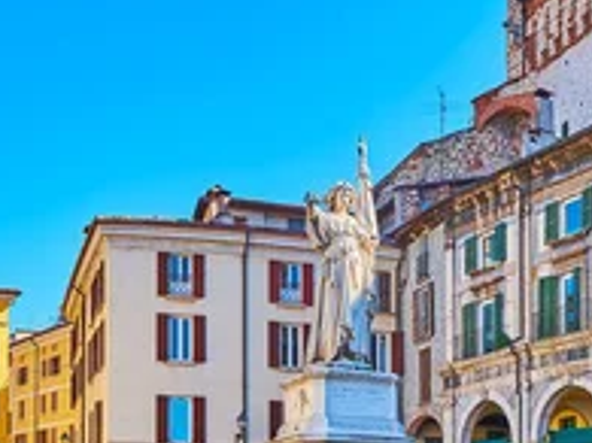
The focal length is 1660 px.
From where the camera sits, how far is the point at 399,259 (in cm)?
6339

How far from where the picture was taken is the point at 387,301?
6374 cm

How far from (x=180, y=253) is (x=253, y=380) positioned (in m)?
5.47

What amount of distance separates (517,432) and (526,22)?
22.4m

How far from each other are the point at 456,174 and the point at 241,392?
13.2 meters

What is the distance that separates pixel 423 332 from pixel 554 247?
1175cm

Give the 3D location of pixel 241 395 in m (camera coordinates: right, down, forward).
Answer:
(-2.00, 6.46, 61.59)

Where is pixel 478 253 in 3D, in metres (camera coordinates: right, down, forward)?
(5.93, 1.04, 53.61)

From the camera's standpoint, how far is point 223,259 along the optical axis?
62.0 metres

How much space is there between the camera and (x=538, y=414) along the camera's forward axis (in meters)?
48.7

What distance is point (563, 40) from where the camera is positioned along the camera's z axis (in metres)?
61.7

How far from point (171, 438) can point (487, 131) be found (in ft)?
58.1

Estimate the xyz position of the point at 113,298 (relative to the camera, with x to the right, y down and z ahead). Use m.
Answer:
(-6.60, 2.81, 60.69)

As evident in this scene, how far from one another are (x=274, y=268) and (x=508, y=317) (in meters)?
14.0

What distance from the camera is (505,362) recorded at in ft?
167

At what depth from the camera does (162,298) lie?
6110 centimetres

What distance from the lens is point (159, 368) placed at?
6074cm

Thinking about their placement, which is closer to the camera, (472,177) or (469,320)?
(469,320)

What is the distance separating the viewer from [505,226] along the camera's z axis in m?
51.3
